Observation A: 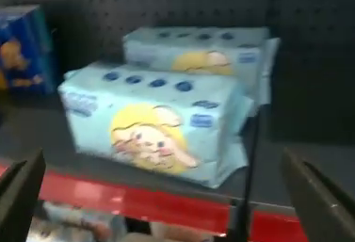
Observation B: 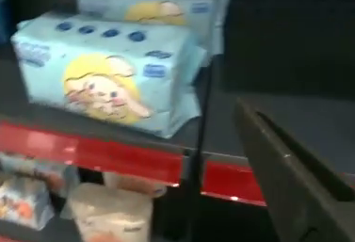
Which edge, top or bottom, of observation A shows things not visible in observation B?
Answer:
top
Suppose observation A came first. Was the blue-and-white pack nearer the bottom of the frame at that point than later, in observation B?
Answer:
yes
